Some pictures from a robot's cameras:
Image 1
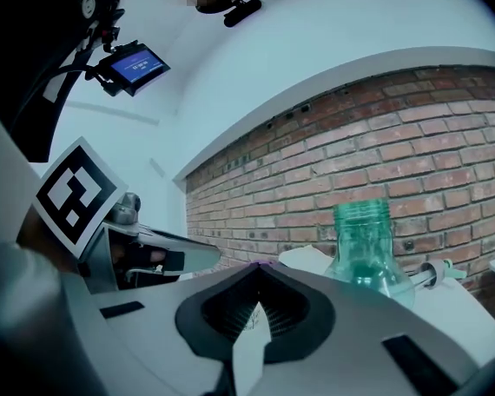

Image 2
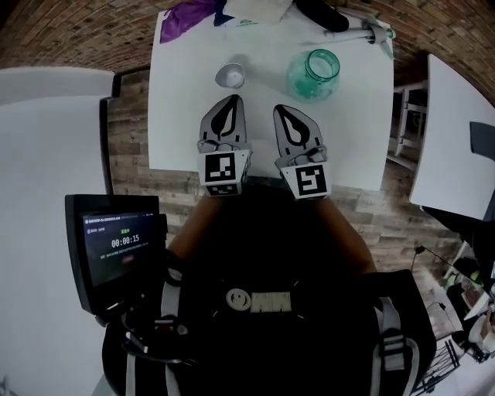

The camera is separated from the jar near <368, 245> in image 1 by 9.0 cm.
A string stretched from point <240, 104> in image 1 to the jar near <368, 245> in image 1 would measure 67.6 cm.
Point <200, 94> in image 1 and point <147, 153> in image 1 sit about 77.4 cm from each other.
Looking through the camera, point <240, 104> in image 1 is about 54.0 cm away.
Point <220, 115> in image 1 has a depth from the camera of 65.7 cm.
